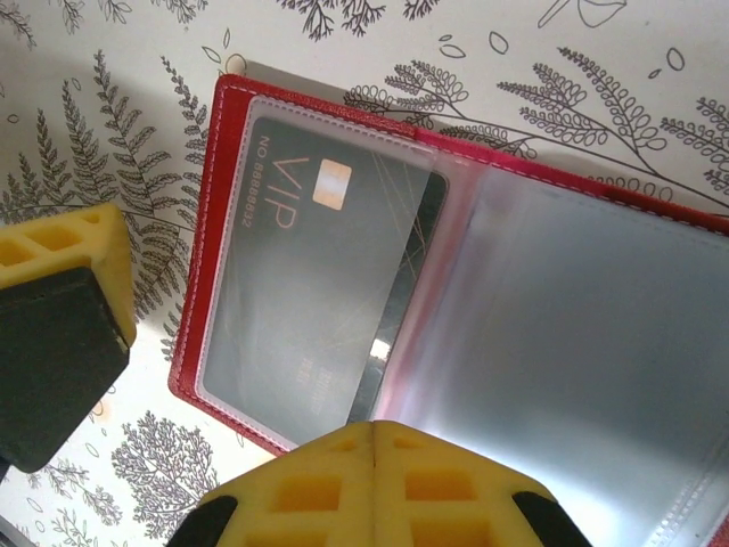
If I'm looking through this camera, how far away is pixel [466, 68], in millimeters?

102 millimeters

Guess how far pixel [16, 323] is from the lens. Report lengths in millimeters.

91 millimeters

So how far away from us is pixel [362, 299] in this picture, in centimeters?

11.3 centimeters

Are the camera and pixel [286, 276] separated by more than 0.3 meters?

nope

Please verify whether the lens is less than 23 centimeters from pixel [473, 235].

yep

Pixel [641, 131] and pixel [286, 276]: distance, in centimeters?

8.9 centimeters

